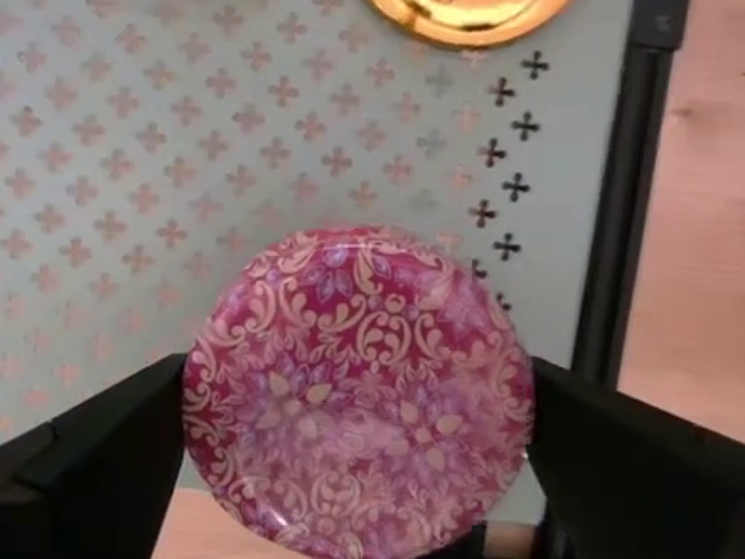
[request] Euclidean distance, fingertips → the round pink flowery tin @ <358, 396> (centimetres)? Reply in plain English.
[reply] Right now, the round pink flowery tin @ <358, 396> is 2.1 centimetres from the gripper tips.
